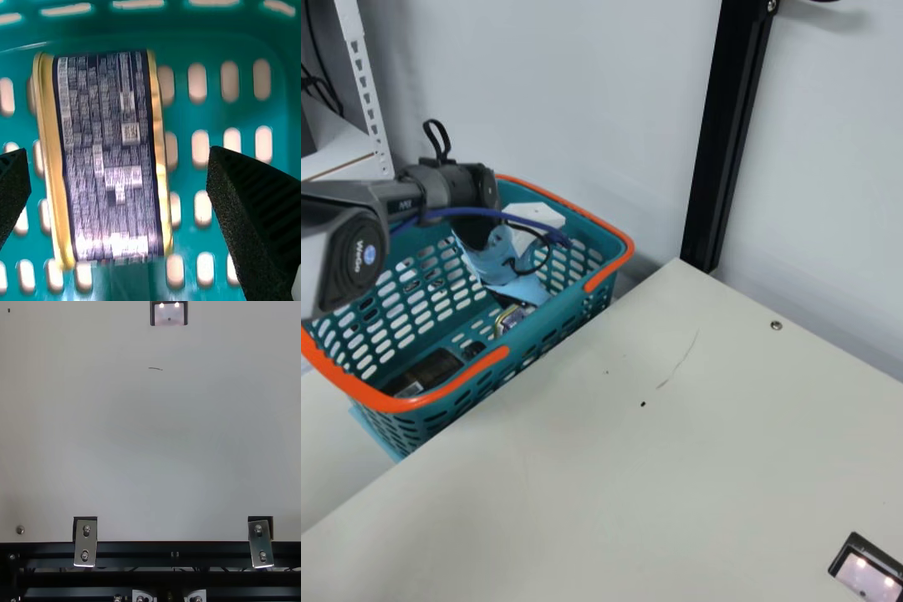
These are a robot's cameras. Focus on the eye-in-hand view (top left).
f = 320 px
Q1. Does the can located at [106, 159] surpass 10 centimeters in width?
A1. No

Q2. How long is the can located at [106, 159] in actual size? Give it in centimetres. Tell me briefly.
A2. About 8.8 centimeters, I think.

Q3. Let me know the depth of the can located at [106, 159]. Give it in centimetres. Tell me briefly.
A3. 13.2 centimeters.

